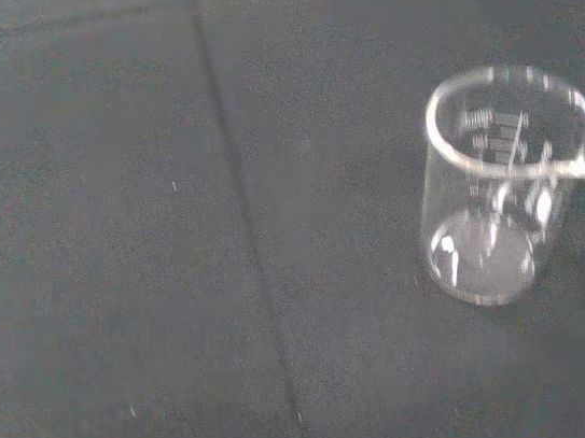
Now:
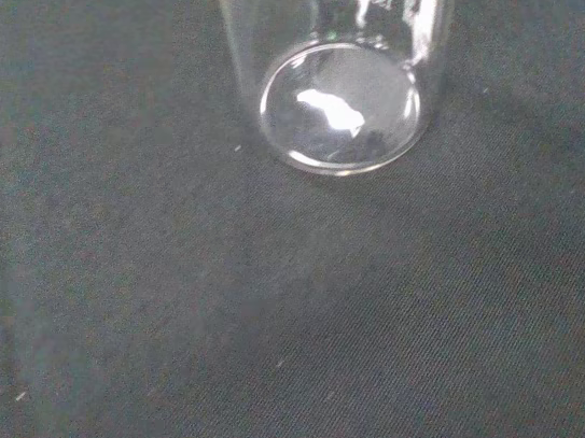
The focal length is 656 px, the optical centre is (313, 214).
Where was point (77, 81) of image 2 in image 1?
[304, 216]
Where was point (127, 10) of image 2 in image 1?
[333, 169]
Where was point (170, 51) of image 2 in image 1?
[364, 199]
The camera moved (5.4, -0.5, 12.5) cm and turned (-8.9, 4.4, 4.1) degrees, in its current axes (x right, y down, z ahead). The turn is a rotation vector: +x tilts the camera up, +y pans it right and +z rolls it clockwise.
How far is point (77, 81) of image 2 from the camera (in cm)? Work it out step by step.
Match in image 1: (304, 216)
Lens distortion: small
With the camera's turn undone = (304, 216) rotated by (8.9, -4.4, -4.1) degrees = (249, 116)
Shift in x = 249 - 77 = 172 px
Pixels from centre = 249 - 313 = -64 px
Depth = (focal length * move right - pixels from centre * move ahead) / shift = (656 * 5.4 - (-64) * 12.5) / 172 = (3542.4 - (-800)) / 172 = 4342.4 / 172 = 25.2 cm
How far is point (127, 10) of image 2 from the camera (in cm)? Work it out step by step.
Match in image 1: (333, 169)
Lens distortion: small
With the camera's turn undone = (333, 169) rotated by (8.9, -4.4, -4.1) degrees = (275, 65)
Shift in x = 275 - 127 = 148 px
Pixels from centre = 275 - 313 = -38 px
Depth = (focal length * move right - pixels from centre * move ahead) / shift = (656 * 5.4 - (-38) * 12.5) / 148 = (3542.4 - (-475)) / 148 = 4017.4 / 148 = 27.1 cm
